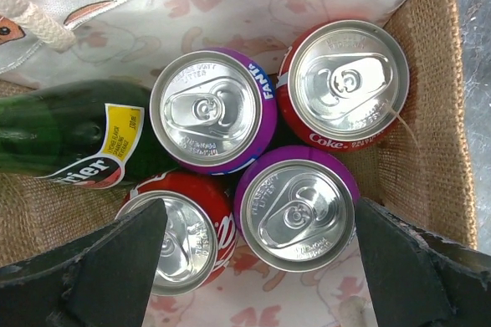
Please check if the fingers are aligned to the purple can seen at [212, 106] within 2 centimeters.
no

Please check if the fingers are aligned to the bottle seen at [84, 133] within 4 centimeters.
no

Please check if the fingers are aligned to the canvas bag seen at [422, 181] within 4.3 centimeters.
no

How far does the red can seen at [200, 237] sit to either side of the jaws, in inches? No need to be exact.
1 inch to the left

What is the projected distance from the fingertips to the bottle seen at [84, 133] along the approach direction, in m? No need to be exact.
0.02 meters

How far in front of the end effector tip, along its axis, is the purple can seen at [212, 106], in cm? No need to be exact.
4 centimeters

